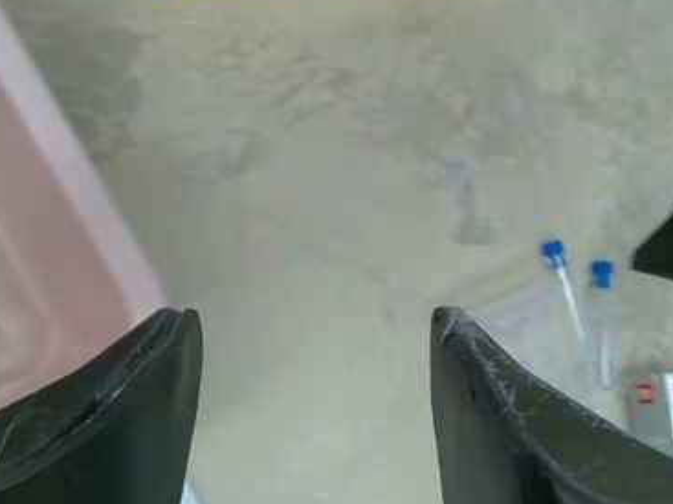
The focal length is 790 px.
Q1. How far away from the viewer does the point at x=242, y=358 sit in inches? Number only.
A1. 16.1

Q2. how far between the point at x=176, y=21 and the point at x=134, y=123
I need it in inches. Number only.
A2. 2.5

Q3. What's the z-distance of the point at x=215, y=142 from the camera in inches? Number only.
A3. 16.6

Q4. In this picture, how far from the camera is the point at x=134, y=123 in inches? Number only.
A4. 15.8

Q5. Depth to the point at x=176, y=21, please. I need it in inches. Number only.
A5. 16.5

